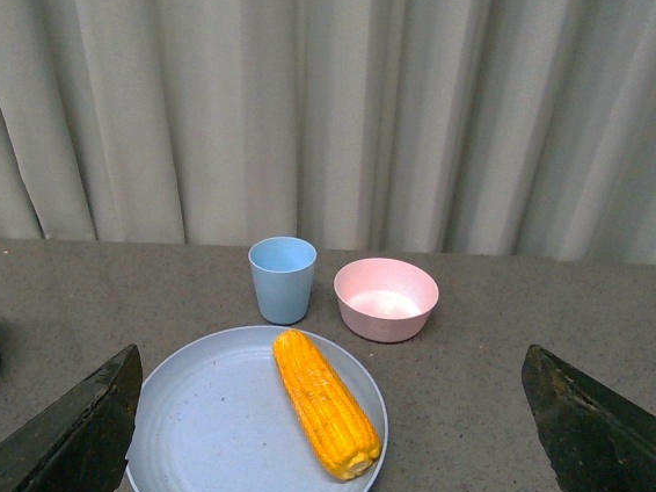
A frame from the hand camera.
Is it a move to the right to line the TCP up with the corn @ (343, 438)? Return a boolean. true
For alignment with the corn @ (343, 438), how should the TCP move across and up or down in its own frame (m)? right 0.036 m, down 0.234 m
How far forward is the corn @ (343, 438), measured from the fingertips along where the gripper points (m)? 0.162 m
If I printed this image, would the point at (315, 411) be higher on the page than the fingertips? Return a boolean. false
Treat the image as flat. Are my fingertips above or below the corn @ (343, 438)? above
